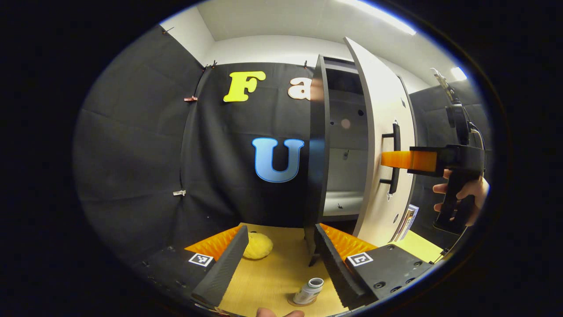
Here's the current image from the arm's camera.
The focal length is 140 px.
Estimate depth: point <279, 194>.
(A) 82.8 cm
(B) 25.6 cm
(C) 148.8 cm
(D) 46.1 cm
(A)
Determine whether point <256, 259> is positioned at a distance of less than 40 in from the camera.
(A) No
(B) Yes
(B)
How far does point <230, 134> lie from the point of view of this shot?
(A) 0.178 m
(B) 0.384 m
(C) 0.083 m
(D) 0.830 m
(D)
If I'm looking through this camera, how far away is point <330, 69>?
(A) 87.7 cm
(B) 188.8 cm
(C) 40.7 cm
(C)
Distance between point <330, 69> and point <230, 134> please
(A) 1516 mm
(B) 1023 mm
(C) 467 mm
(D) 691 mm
(D)
